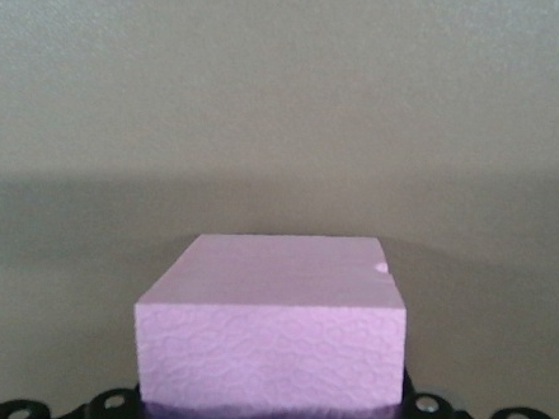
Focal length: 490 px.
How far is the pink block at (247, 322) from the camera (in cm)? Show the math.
Physical size ≈ 5.9 cm
Edges: (136, 322), (404, 322)
Size in pixels = 404 − 136 = 268 px
Distance from the camera = focal length × physical size ÷ size in pixels = 490 × 5.9 ÷ 268 = 10.8 cm
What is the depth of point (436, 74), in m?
0.162
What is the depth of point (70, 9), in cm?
16.1
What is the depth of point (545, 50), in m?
0.160
